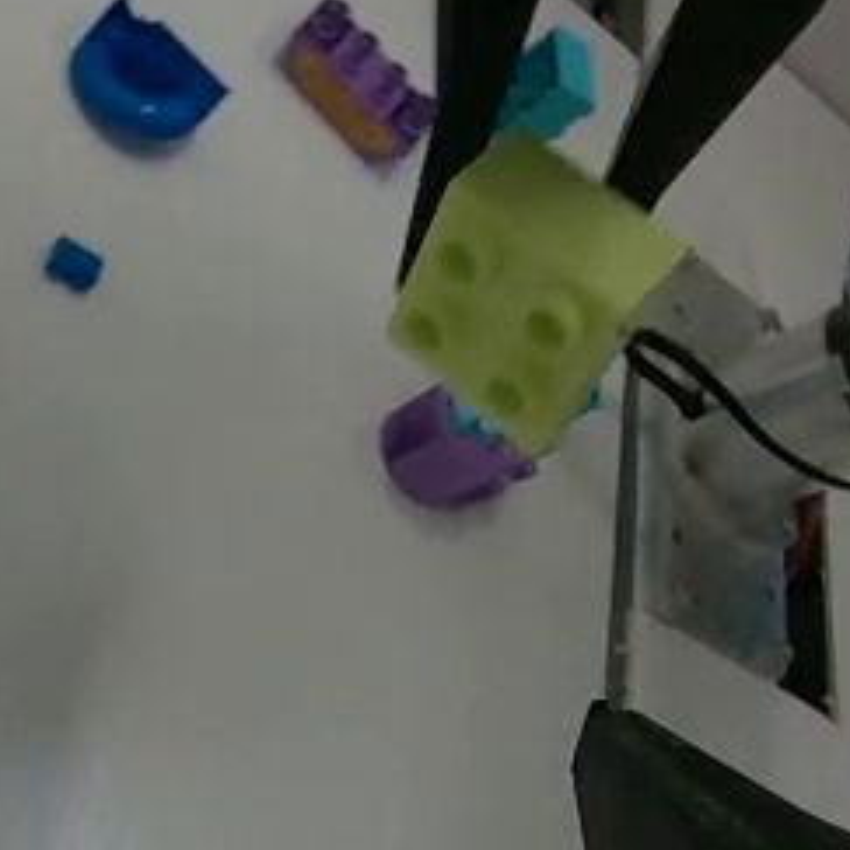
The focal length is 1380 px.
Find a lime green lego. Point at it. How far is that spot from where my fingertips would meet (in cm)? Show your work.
Where the fingertips would meet: at (202, 745), depth ≈ 14.9 cm
Lime green lego: at (536, 274), depth ≈ 19.6 cm
Ahead = object depth - fingertip depth = 19.6 - 14.9 = 4.7 cm
Right of the fingertips ≈ 4.6 cm
Down from the fingertips ≈ -6.1 cm
Distance = √(ahead² + right² + down²) = √(4.7² + 4.6² + (-6.1)²) = 9.0 cm
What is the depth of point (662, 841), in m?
0.119
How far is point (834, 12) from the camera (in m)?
0.738
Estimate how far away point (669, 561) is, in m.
0.549
